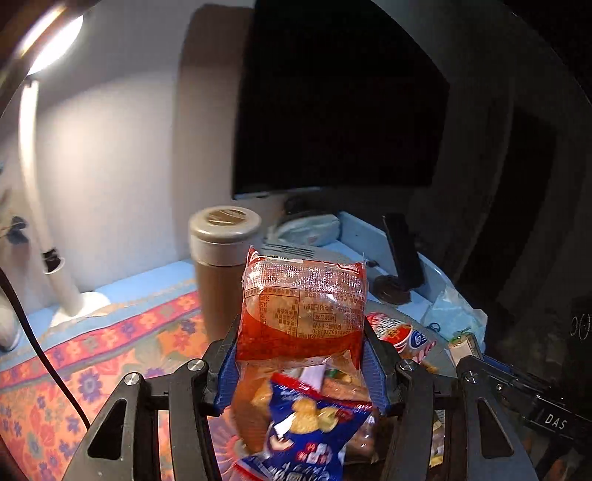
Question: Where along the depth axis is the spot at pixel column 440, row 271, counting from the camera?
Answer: 431 mm.

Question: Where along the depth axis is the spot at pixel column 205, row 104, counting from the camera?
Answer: 321 mm.

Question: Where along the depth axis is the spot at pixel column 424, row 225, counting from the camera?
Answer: 1207 mm.

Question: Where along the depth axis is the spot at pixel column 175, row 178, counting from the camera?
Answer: 368 mm.

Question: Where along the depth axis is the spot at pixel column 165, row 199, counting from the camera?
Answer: 377 mm.

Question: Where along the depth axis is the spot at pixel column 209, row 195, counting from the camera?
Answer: 433 mm.

